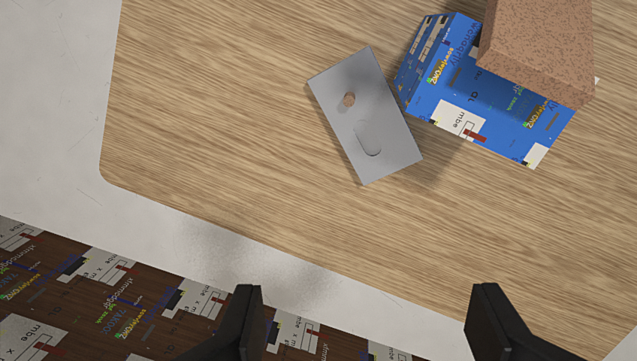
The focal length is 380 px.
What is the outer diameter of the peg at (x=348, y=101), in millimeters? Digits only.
10
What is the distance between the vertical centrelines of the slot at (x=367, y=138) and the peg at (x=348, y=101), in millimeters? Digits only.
41
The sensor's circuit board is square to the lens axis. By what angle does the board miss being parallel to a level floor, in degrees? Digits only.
24
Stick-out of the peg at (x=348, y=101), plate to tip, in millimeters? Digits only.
20
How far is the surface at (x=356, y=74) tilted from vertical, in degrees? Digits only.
90
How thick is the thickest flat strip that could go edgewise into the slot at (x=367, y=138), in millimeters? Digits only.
17
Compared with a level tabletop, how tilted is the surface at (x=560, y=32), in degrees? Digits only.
53
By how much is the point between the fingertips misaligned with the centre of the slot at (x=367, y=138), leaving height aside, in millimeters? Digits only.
14
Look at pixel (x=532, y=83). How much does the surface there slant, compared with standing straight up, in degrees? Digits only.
53
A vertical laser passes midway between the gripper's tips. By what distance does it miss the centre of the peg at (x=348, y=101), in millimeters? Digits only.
29
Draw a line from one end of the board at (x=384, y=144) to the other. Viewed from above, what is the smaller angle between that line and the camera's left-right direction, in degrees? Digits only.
61
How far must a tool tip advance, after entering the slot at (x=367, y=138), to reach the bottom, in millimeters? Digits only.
3
